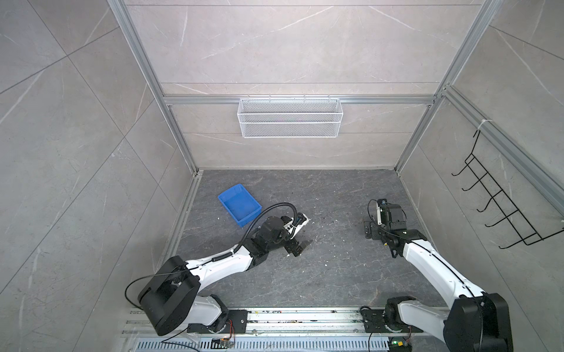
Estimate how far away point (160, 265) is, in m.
0.932
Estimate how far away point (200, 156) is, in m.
1.215
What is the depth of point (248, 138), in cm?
96.5
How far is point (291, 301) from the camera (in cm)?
79.9
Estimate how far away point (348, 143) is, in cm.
114.7
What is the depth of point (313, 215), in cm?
103.8
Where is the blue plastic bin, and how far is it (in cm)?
(244, 209), 107.6 cm
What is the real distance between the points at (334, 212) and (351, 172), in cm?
30.6
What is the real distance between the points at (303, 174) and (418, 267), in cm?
75.6
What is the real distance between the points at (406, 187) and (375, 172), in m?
0.192
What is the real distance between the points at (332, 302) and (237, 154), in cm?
85.8
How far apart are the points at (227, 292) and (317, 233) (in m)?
0.440
